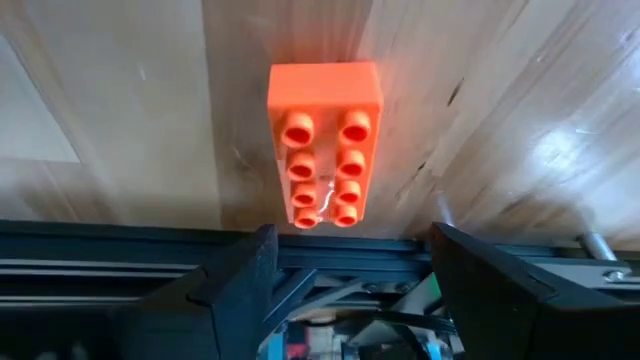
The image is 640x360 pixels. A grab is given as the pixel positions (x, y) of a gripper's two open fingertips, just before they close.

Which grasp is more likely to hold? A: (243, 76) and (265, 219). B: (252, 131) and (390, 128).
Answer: B

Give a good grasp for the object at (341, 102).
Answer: [[248, 141], [395, 135]]

